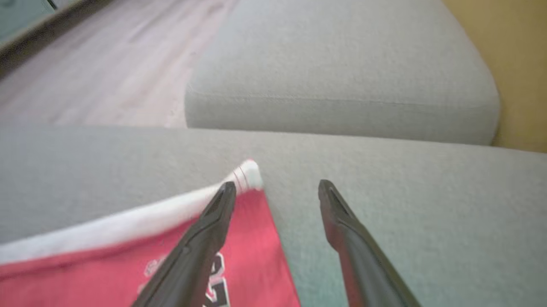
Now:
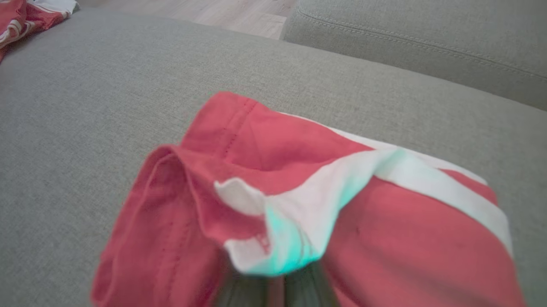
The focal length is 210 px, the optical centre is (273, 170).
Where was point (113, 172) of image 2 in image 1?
out of view
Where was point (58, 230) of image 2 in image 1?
out of view
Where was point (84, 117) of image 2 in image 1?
out of view
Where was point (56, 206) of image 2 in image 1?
out of view
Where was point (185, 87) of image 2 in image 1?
[63, 208]
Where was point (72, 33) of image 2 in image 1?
out of view
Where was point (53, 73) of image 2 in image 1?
out of view
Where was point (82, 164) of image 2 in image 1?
out of view
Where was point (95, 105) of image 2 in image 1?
out of view
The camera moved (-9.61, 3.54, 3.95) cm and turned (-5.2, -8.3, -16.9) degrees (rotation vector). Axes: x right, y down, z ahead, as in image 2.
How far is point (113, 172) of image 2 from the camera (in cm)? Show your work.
In image 1: out of view, so can't triangulate
Depth ≈ 14.1 cm
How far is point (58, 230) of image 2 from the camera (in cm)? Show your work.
In image 1: out of view, so can't triangulate
Depth ≈ 12.3 cm
